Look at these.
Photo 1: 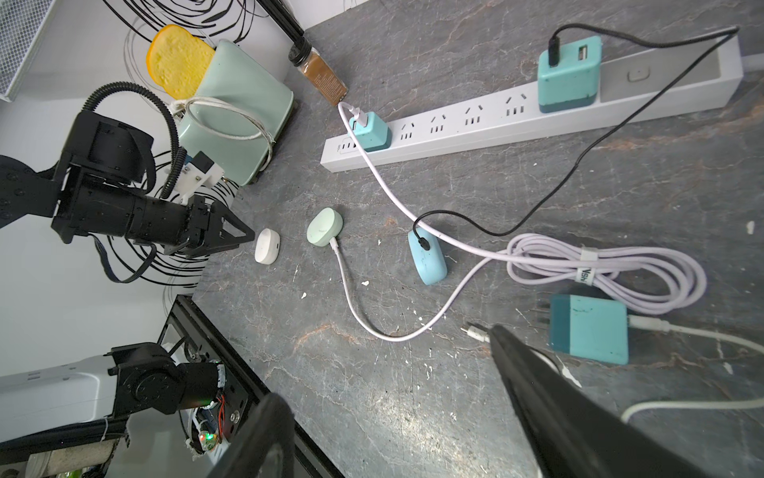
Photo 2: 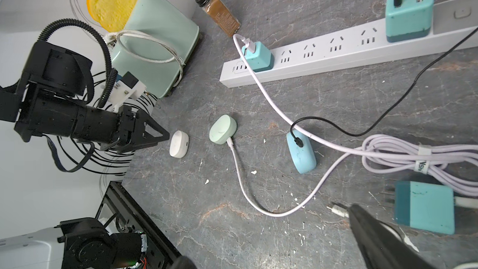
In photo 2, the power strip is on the right.
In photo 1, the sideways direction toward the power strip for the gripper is right.
